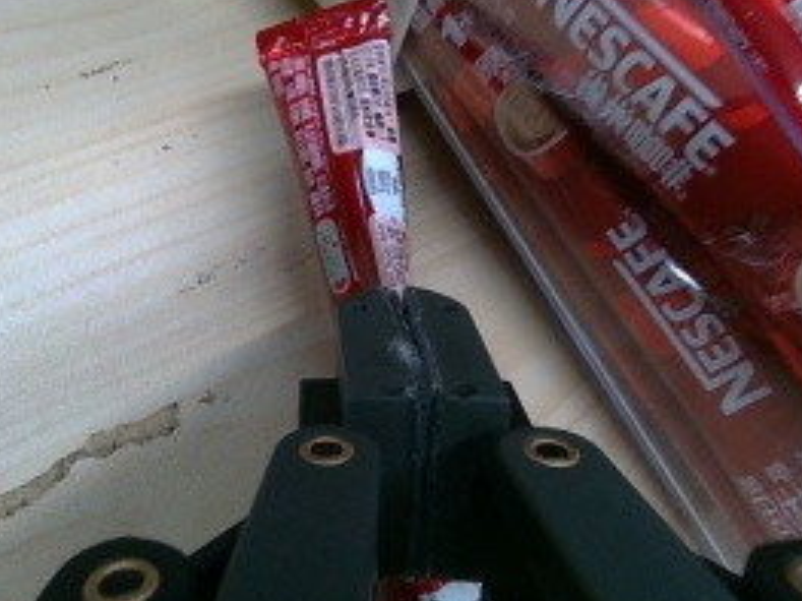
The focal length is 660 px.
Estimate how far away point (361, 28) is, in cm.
9.9
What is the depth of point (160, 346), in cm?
12.7
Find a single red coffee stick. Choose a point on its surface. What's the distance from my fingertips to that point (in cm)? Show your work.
Where the fingertips would meet: at (395, 343), depth: about 11.4 cm
Single red coffee stick: at (346, 163), depth: about 10.2 cm
Forward = object depth - fingertip depth = 10.2 - 11.4 = -1.2 cm
Right of the fingertips: about -0.8 cm
Down from the fingertips: about -2.8 cm
Distance = sqrt(forward^2 + right^2 + down^2) = sqrt((-1.2)^2 + (-0.8)^2 + (-2.8)^2) = 3.1 cm
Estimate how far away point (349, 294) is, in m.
0.108
